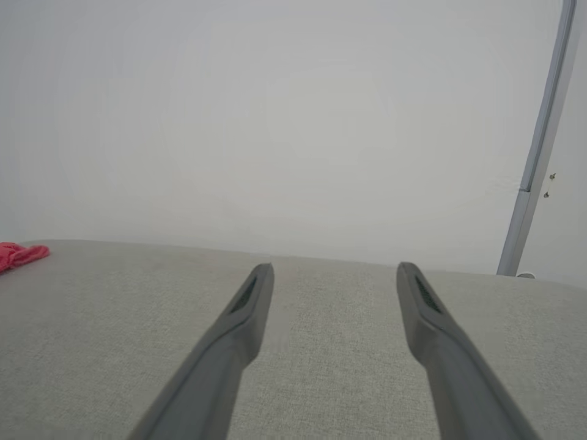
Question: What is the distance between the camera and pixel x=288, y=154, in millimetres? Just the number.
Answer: 625

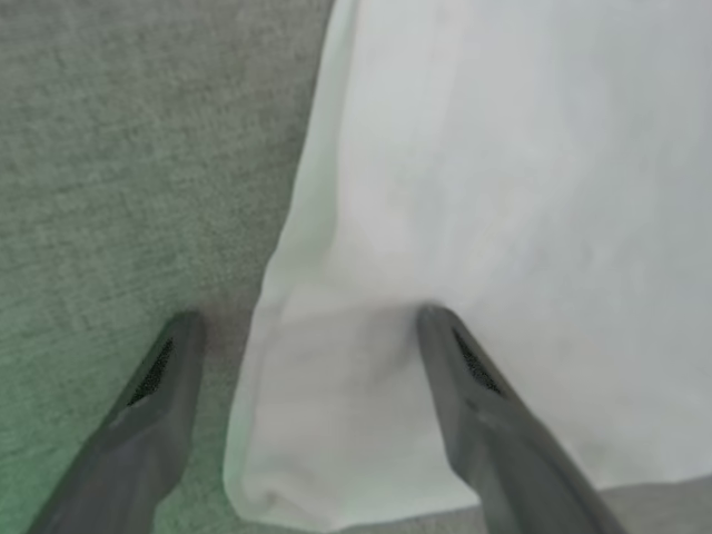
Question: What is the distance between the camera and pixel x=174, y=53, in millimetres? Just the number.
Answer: 81

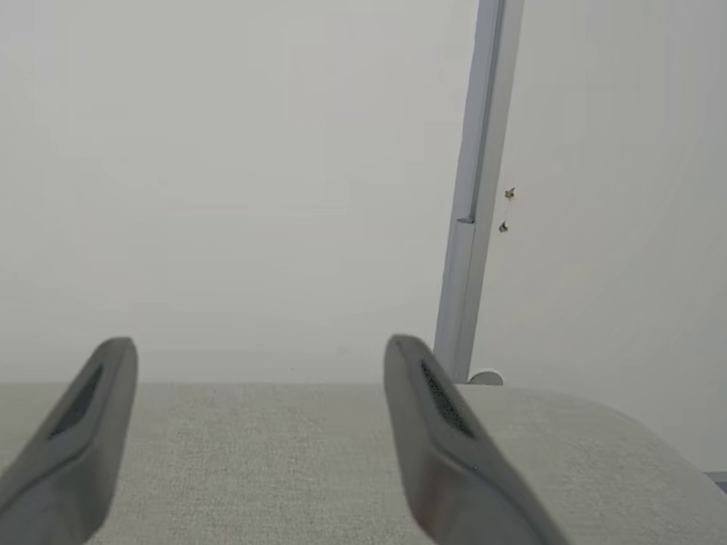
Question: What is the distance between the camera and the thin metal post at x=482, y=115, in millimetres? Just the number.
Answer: 689

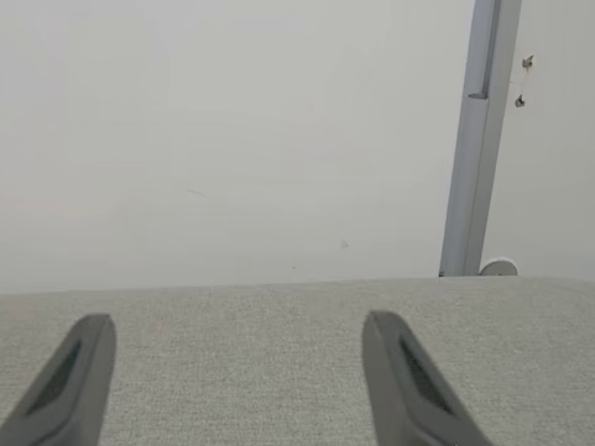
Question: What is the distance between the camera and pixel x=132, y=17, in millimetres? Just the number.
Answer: 539

